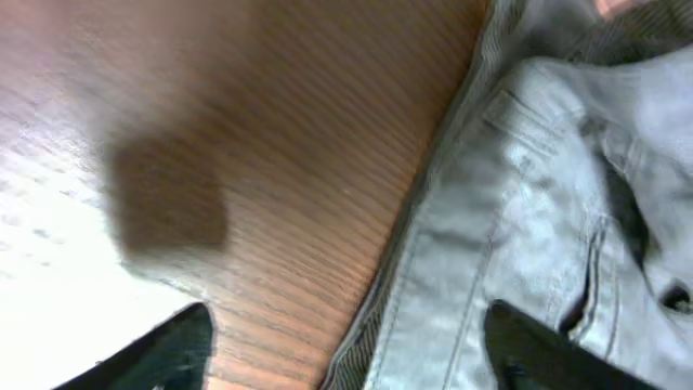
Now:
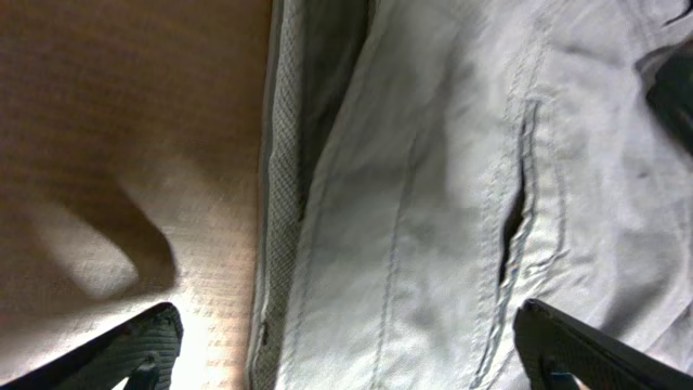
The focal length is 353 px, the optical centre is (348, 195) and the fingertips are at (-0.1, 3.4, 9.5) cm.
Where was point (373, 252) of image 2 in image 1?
[451, 301]
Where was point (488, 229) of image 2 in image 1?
[551, 316]
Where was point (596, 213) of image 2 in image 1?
[639, 330]
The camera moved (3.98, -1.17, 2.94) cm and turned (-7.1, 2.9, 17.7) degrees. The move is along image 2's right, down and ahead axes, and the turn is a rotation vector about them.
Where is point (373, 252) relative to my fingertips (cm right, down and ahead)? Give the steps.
Same point in image 1: (451, 301)
Lens distortion: small
Without the rotation = (451, 301) rotated by (7.1, -2.9, -17.7) degrees = (450, 222)
Shift in x = 450 − 373 = 77 px
Pixels from centre = 450 − 348 = 102 px
Depth = (focal length × move right − pixels from centre × move ahead) / shift = (353 × 3.98 − 102 × 2.94) / 77 = (1404.94 − 299.88) / 77 = 1105.06 / 77 = 14.4 cm
Right of the camera = (x − centre x) × depth / focal length = (373 − 348) × 14.4 / 353 = 1.0 cm
Down from the camera = (y − centre y) × depth / focal length = (252 − 195) × 14.4 / 353 = 2.3 cm
From the fingertips = (right, down, depth) − fingertips = (1.0, 2.3, 14.4) − (-0.1, 3.4, 9.5) = (1.1, -1.1, 4.9) cm
Between the fingers? no
